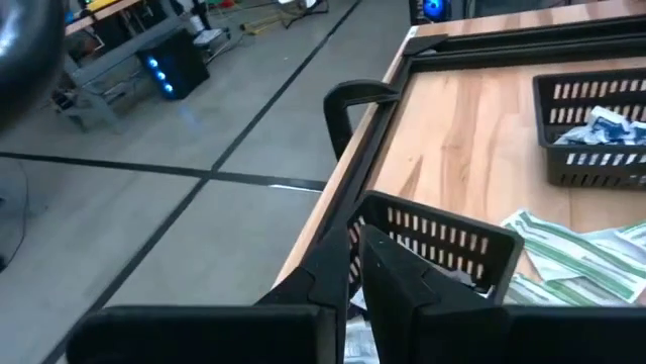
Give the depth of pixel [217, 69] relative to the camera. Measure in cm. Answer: 328.9 cm
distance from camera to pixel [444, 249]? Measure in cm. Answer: 23.2 cm
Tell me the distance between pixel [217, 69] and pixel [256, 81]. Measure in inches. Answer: 30.5 in
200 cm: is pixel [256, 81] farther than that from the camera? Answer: Yes
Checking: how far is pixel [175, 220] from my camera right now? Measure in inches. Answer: 67.6 in
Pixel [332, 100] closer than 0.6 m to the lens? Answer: Yes
